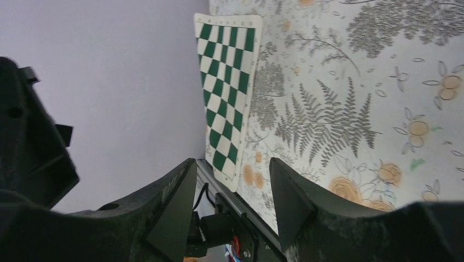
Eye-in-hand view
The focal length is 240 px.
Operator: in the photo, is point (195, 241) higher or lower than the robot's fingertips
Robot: lower
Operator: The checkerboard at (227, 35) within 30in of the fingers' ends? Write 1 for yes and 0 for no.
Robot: 1
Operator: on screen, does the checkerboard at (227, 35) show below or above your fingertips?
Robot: above
